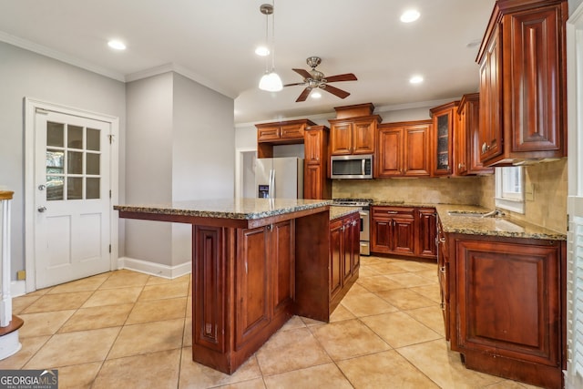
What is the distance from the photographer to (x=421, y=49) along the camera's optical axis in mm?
3039

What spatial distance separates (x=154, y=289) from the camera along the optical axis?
3086 mm

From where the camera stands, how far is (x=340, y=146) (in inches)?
195

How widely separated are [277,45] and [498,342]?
3.05 meters

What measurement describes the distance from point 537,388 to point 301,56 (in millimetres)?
3330

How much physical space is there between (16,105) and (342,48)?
3380 millimetres

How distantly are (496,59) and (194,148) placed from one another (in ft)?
10.7

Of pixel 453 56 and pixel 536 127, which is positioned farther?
pixel 453 56

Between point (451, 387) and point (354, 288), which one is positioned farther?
point (354, 288)

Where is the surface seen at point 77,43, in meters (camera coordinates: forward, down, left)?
(2.95, -1.57, 2.22)

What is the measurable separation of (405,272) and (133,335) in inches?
124

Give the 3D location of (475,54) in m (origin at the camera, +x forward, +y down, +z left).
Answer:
(3.10, -1.53, -2.01)

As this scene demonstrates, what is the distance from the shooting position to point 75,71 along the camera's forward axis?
3.32 metres

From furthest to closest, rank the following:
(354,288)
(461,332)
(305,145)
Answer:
(305,145)
(354,288)
(461,332)

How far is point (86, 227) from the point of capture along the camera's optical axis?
3.46 metres

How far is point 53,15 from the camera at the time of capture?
2.49 m

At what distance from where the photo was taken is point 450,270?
6.04 ft

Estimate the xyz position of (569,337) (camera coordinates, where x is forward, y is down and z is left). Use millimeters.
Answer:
(1490, 751, -1461)

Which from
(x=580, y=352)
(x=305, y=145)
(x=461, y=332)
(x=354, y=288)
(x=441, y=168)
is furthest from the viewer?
(x=305, y=145)

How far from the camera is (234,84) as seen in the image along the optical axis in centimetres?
403

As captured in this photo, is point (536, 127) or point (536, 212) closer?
point (536, 127)

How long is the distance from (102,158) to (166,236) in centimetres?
130

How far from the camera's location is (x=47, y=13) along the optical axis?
2447 mm
